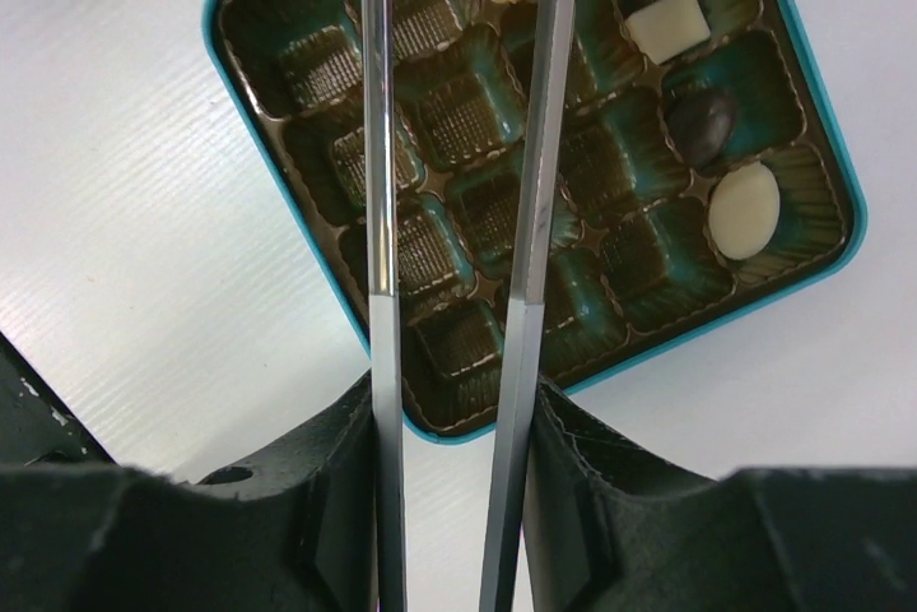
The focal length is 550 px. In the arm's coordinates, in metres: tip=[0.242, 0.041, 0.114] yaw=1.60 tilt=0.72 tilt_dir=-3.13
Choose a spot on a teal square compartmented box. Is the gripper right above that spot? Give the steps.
Teal square compartmented box: pixel (651, 281)
Going straight down, the gripper lands at: (453, 317)
Error right in the image ~ 0.079 m
Error up in the image ~ 0.017 m
Image right, in the arm's axes = (cos(yaw), sin(yaw)) = (cos(1.60), sin(1.60)) = (-0.029, 1.000)
Image up, in the arm's axes = (-sin(yaw), cos(yaw)) = (-1.000, -0.029)
Move = error right * image right + error up * image up = 0.079 * (-0.029, 1.000) + 0.017 * (-1.000, -0.029) = (-0.019, 0.079) m
Goal = tip + move = (0.242, 0.041) + (-0.019, 0.079) = (0.223, 0.120) m
Length of the move = sqrt((-0.019)**2 + 0.079**2) = 0.081 m
Lined up (within 0.02 m)? 0.081 >= 0.02, so no
